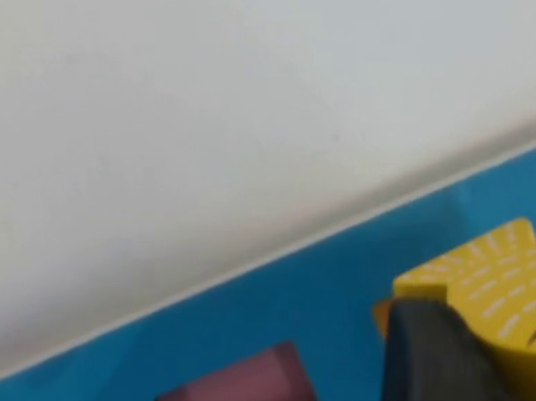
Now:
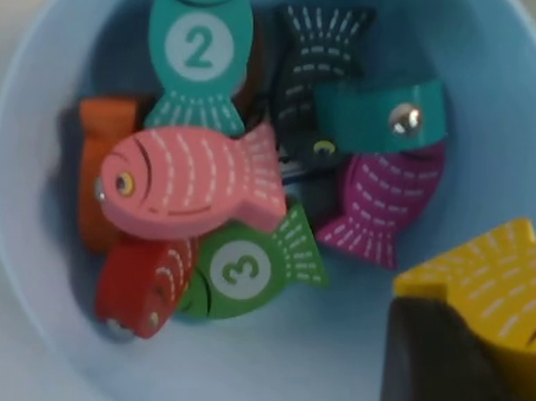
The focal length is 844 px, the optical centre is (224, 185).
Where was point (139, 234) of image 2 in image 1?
out of view
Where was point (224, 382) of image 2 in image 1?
out of view
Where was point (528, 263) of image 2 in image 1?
moved
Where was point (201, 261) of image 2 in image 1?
out of view
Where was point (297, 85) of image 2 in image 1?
out of view
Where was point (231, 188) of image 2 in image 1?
out of view
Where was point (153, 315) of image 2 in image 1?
out of view
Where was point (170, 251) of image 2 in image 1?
out of view
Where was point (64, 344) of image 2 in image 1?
out of view
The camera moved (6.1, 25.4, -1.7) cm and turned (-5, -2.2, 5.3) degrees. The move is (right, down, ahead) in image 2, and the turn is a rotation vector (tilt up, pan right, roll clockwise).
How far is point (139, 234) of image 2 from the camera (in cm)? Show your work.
In image 1: out of view, so can't triangulate
Depth by eye: about 19.0 cm
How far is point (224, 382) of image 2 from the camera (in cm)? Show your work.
In image 1: out of view, so can't triangulate
Depth by eye: about 20.3 cm
